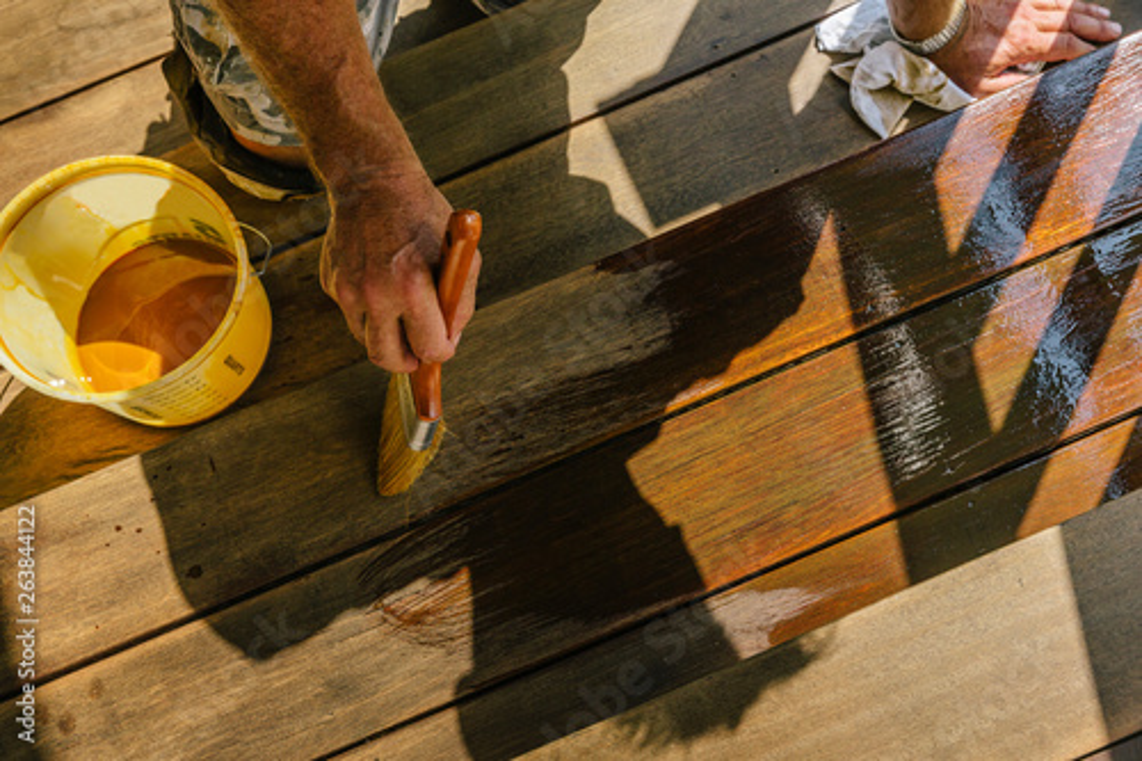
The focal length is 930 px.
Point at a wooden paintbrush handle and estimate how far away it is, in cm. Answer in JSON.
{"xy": [451, 300], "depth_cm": 60.1}
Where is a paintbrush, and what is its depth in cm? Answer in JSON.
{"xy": [425, 380], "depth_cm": 65.3}
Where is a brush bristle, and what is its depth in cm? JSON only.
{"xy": [400, 451], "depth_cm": 72.7}
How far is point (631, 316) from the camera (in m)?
0.798
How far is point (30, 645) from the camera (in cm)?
77.4
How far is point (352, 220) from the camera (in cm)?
60.6
